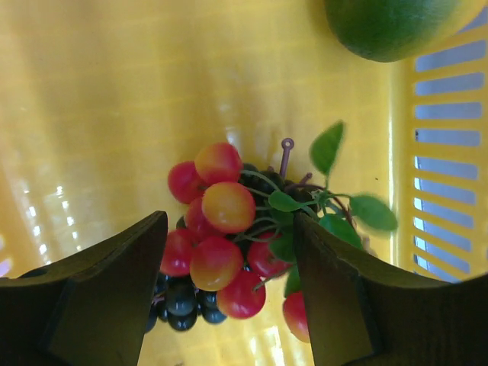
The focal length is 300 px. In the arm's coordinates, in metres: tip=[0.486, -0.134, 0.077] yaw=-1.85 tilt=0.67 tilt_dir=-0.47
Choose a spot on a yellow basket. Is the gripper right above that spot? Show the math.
Yellow basket: at (116, 88)
Where the gripper would land: (228, 220)
Offset right in the image ≈ -0.060 m
Offset up in the image ≈ 0.067 m
Image right, in the arm's axes = (cos(yaw), sin(yaw)) = (cos(-1.85), sin(-1.85)) = (-0.276, -0.961)
Image up, in the arm's axes = (-sin(yaw), cos(yaw)) = (0.961, -0.276)
Move = offset right × image right + offset up × image up = -0.060 × (-0.276, -0.961) + 0.067 × (0.961, -0.276) = (0.081, 0.039) m
Target = tip + move = (0.486, -0.134) + (0.081, 0.039) = (0.567, -0.095) m
Length of the move = √(0.081² + 0.039²) = 0.090 m
Lined up (within 0.02 m)? 0.090 ≥ 0.02, so no
